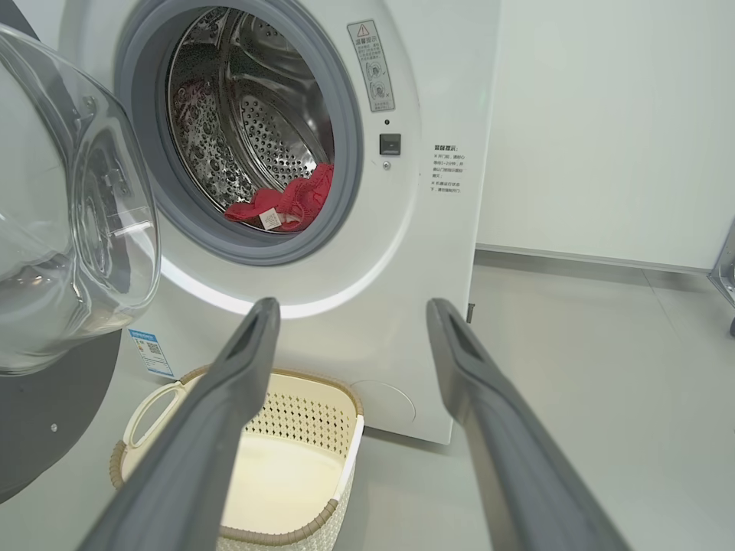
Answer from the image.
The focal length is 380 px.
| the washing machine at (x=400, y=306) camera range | 0.447 m |
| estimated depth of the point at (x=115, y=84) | 0.408 m |
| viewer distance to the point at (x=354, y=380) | 0.532 m |
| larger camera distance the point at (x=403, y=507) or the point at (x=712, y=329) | the point at (x=712, y=329) |
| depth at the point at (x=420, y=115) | 0.334 m |
